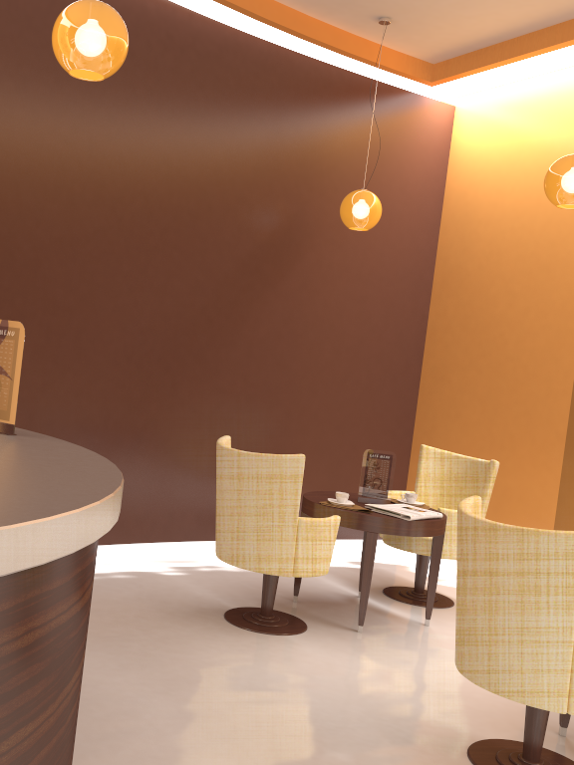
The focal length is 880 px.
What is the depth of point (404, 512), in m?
5.204
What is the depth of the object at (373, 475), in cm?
549.0
